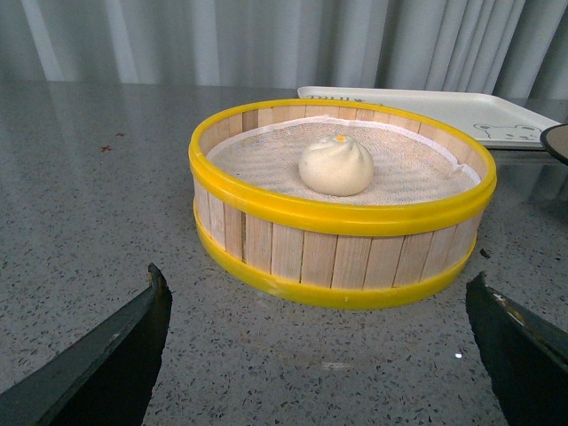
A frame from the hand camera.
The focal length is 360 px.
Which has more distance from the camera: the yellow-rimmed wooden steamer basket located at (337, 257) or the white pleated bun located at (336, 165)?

the white pleated bun

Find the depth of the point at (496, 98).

about 0.677 metres

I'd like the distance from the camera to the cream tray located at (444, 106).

about 0.649 metres

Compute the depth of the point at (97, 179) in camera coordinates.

about 0.332 metres

